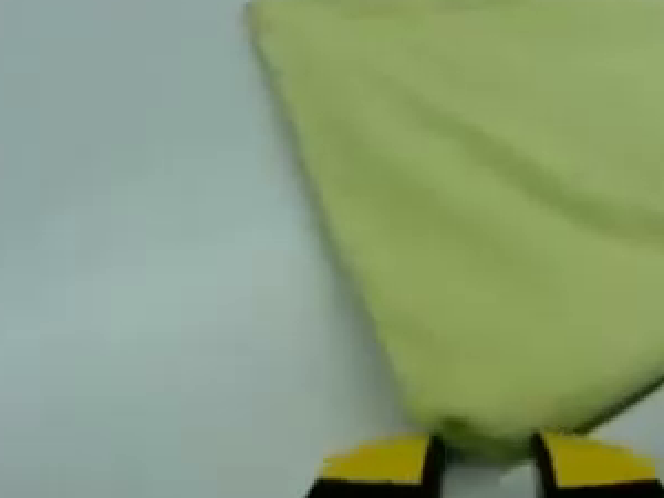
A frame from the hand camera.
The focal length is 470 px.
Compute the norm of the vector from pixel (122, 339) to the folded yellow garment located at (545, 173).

roughly 15.9 cm

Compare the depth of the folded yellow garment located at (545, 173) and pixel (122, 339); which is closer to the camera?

pixel (122, 339)

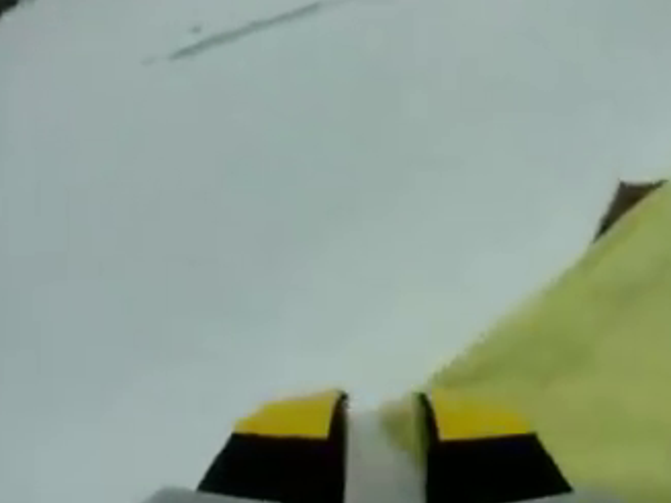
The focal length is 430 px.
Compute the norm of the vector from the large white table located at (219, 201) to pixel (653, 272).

roughly 19.0 cm

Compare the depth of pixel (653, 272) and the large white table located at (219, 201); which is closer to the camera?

pixel (653, 272)

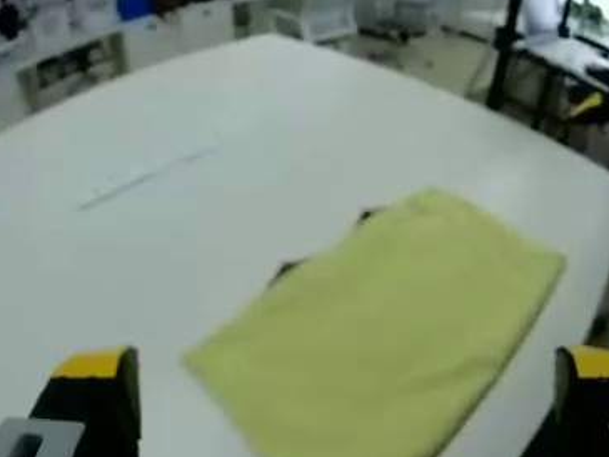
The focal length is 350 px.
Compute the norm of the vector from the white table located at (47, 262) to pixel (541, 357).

roughly 57.8 cm

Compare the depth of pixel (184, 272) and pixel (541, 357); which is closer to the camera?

pixel (541, 357)

